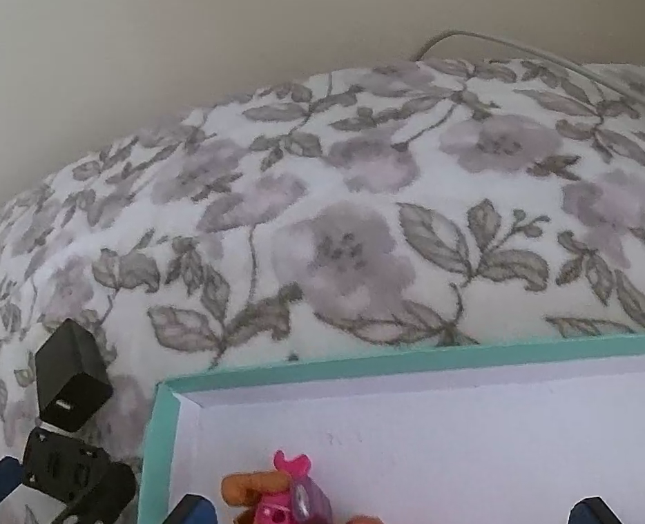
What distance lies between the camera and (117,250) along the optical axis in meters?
0.29

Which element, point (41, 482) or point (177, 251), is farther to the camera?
point (177, 251)

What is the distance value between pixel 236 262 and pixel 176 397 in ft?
0.29

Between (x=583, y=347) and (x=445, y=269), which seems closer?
(x=583, y=347)

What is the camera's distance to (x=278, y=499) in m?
0.13

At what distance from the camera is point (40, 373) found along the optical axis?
20.9 cm

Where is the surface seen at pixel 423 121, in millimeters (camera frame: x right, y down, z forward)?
(65, -99, 276)

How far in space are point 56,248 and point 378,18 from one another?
0.34m

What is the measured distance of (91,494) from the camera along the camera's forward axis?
138 millimetres

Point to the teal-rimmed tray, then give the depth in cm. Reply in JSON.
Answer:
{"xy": [492, 349], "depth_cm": 14.1}

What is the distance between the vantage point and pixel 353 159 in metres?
0.27

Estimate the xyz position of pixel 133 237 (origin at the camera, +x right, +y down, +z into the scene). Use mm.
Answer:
(-138, -24, 291)

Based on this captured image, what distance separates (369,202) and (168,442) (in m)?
0.16

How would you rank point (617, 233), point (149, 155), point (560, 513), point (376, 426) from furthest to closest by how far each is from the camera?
1. point (149, 155)
2. point (617, 233)
3. point (376, 426)
4. point (560, 513)

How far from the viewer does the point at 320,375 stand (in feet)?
0.53

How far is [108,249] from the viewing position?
294 mm

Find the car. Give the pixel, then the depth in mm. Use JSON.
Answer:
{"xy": [64, 468], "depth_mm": 173}

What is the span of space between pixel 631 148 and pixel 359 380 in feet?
0.78

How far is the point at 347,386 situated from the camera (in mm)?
167
